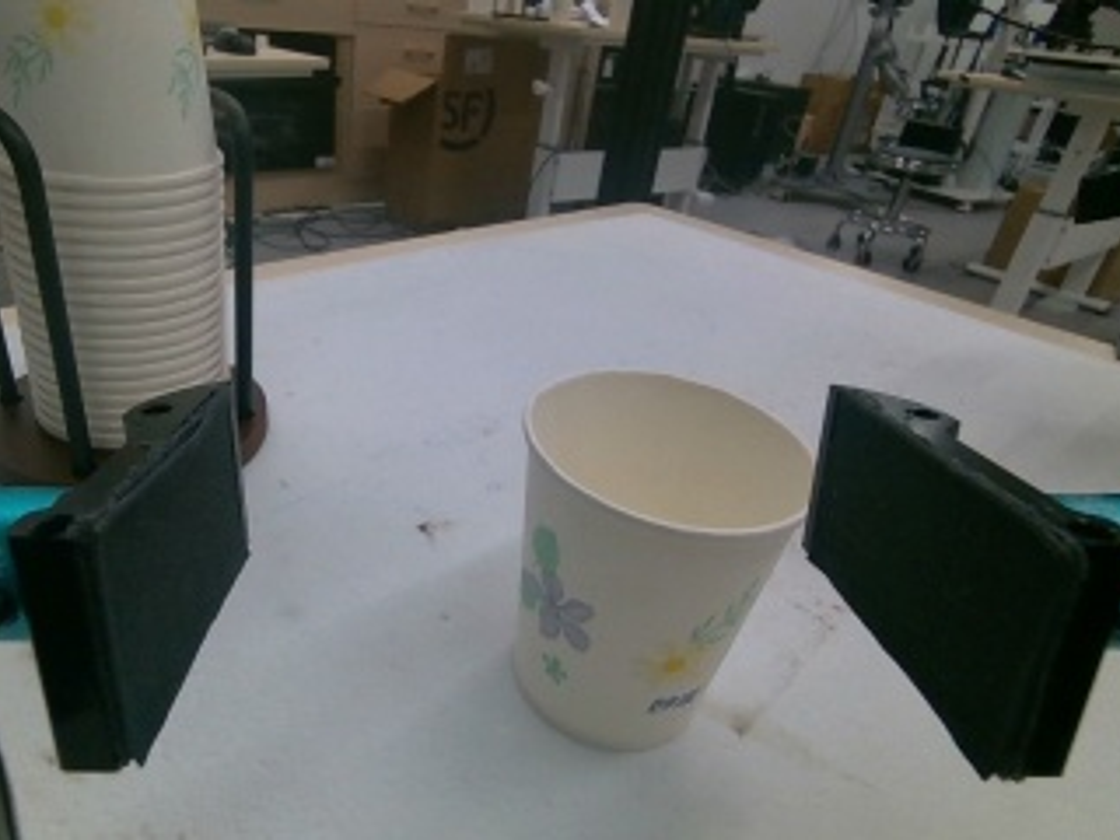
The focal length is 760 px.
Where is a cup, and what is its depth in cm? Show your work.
Position in the image: (666, 470)
Opposite edges: (651, 742), (672, 379)
Size in the image = √((672 - 651)² + (742 - 379)²) = 364 px
True size ≈ 9.6 cm
Depth = focal length · true size / size in the image = 760 · 9.6 / 364 = 20.0 cm
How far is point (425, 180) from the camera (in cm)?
267.6
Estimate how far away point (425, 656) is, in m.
0.223
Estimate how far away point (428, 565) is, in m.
0.258
